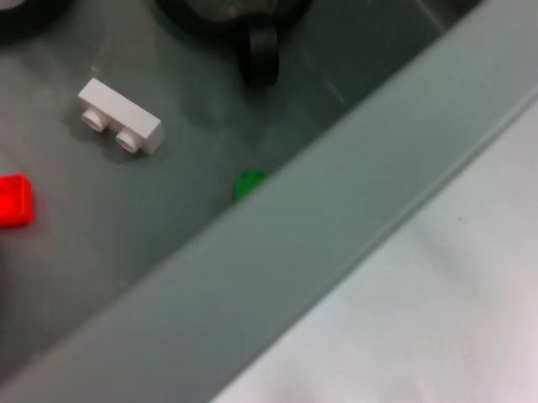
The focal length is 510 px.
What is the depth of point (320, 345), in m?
0.198
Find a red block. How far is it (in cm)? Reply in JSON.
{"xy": [15, 202], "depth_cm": 19.0}
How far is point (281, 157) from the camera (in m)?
0.219
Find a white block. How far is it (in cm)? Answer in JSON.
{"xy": [120, 116], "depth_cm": 20.1}
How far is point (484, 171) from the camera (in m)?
0.227
